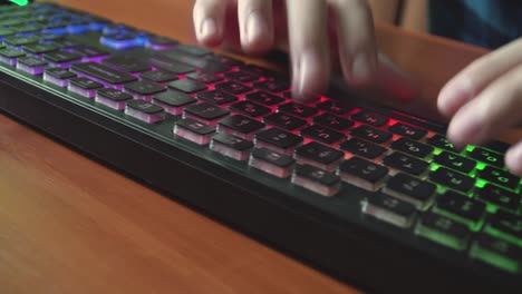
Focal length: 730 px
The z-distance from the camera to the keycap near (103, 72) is 32.8 cm.
